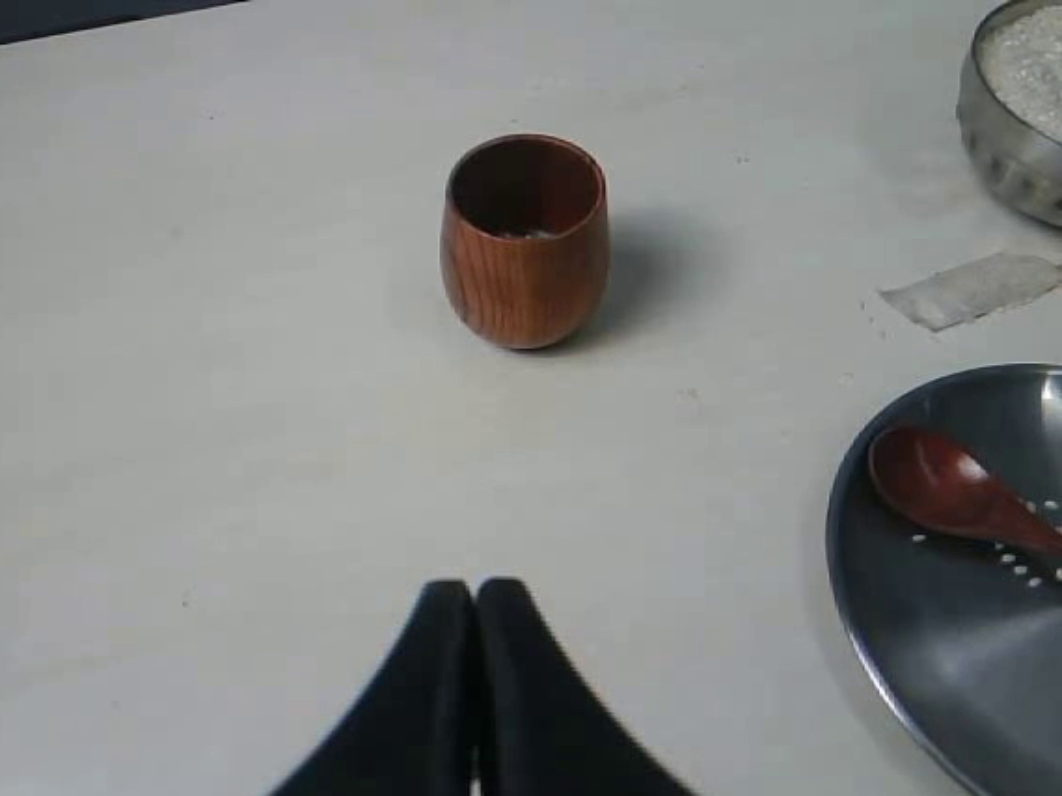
Query: How much is the width of the cup? I need it in inches. Just the number.
Result: 2.7
Query: Could you estimate how far the spoon is from the camera? I need it in inches. Just the number.
Result: 14.3
Query: How far is the bowl near (1014, 157) from where the picture was taken? I need it in inches. Just the number.
Result: 17.2
